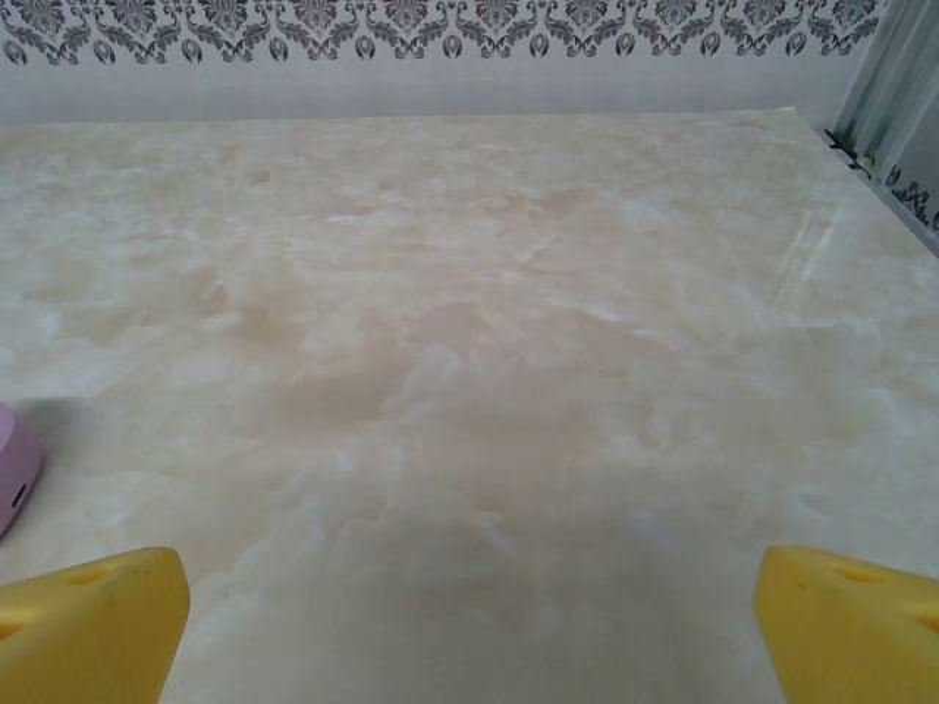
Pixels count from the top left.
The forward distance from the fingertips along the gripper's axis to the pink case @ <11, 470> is 0.086 metres.
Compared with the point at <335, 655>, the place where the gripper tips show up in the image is higher.
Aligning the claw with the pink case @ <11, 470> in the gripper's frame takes 0.152 metres to the left and 0.043 metres down.
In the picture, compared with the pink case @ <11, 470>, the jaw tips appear lower.
